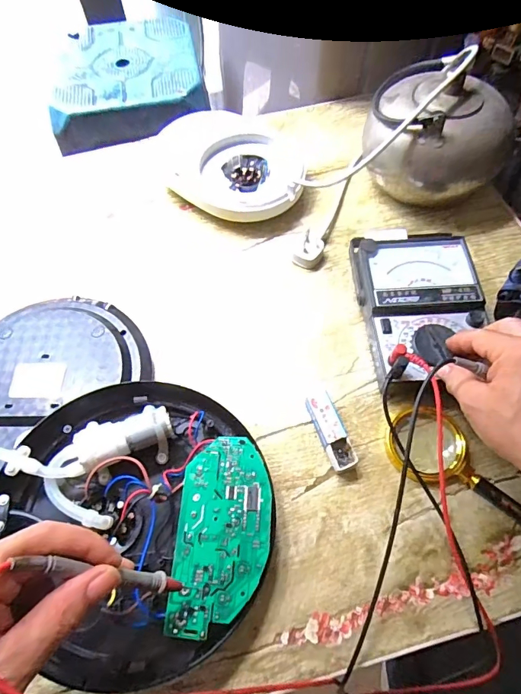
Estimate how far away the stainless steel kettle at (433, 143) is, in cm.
51.5
